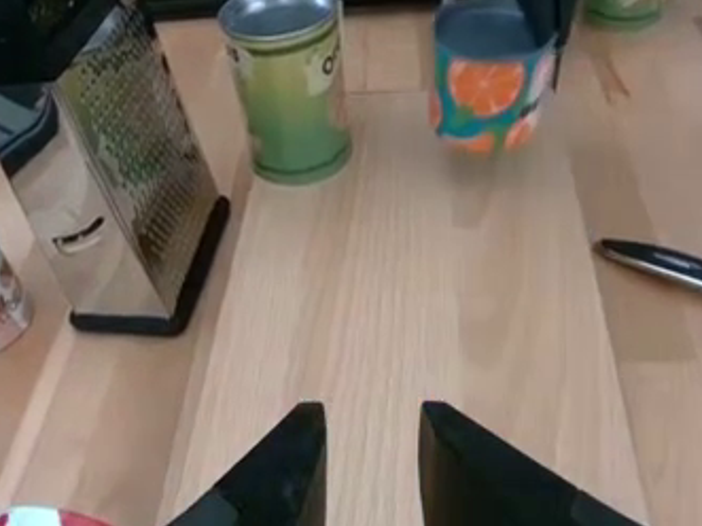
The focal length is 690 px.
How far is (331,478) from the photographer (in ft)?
0.967

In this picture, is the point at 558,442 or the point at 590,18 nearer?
the point at 558,442

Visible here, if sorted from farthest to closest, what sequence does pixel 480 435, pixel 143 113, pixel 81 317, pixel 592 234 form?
1. pixel 592 234
2. pixel 81 317
3. pixel 143 113
4. pixel 480 435

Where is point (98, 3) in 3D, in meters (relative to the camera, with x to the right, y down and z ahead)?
(-0.122, -0.125, 0.332)

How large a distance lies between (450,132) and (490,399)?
165 millimetres

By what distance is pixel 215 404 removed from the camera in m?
0.325

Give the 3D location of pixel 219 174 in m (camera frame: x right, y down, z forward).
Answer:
(-0.101, -0.067, 0.525)

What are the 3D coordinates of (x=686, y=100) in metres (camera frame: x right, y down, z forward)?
(0.252, -0.122, 0.543)

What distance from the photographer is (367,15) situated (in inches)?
26.76

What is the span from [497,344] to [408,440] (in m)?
0.069

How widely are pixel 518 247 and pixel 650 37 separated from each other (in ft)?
1.087

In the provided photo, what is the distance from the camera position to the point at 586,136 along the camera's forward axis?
0.522m

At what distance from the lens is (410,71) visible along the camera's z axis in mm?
606

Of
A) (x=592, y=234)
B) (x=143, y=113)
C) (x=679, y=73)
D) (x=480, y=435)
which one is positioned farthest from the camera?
(x=679, y=73)

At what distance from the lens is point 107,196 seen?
0.349 m

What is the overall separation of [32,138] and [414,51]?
389 mm

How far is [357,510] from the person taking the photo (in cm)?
28.3

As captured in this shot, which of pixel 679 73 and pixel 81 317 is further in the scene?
pixel 679 73

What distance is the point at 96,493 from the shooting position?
34.3cm

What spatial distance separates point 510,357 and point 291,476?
0.273 metres

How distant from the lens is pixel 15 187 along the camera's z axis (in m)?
0.347

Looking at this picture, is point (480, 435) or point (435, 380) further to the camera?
point (435, 380)

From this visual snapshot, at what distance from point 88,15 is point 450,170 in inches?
8.85
